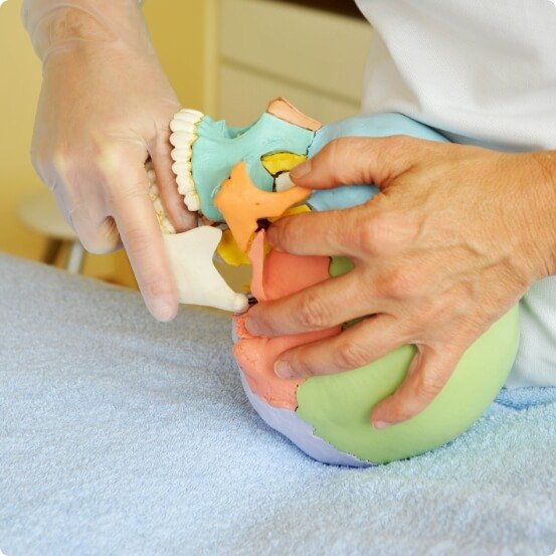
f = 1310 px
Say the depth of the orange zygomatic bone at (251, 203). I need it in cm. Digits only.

63.6

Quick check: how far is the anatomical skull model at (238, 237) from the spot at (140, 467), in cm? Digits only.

12.5

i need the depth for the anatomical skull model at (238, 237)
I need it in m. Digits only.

0.649

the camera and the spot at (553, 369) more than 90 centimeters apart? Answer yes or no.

no

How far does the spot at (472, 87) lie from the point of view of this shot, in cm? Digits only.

67.6

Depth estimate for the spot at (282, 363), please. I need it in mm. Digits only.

641

